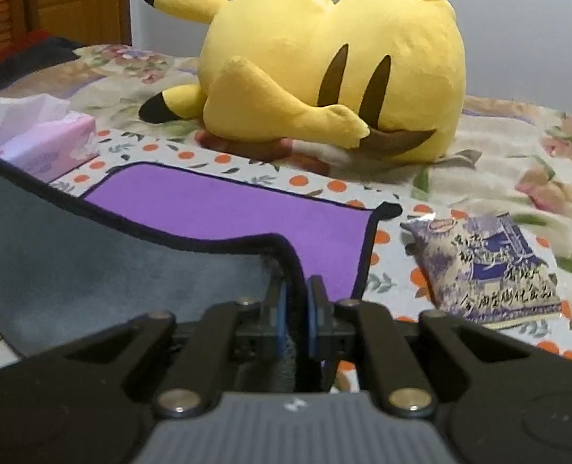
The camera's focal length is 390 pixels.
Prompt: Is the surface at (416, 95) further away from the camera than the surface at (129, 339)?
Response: yep

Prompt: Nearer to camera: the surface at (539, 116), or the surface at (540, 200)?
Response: surface at (540, 200)

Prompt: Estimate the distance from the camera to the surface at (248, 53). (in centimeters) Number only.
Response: 47

